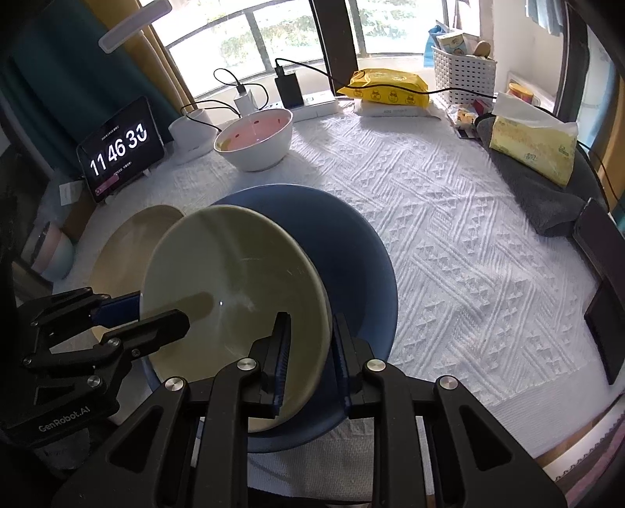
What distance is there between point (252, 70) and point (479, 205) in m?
2.015

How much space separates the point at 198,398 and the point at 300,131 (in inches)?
15.60

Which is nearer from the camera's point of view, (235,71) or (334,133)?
(334,133)

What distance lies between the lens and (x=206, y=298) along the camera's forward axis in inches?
5.83

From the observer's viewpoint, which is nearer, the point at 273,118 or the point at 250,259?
the point at 250,259

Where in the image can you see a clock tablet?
(121, 148)

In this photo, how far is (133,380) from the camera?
0.192m

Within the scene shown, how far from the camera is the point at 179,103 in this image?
40.3 cm

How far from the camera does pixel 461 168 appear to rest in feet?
0.798

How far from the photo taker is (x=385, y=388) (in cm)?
6.6

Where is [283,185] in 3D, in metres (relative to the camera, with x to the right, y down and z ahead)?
(-0.017, -0.048, 0.161)

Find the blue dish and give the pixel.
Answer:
(352, 250)

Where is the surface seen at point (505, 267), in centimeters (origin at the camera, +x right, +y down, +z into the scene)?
(18.2, 1.1, 16.8)

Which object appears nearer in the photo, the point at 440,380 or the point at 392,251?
the point at 440,380

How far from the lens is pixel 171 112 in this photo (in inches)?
16.13

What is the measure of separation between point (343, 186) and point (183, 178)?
0.294 m

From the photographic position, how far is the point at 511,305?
0.150 m

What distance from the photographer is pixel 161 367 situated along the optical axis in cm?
11.6

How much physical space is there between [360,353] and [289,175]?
0.266 metres
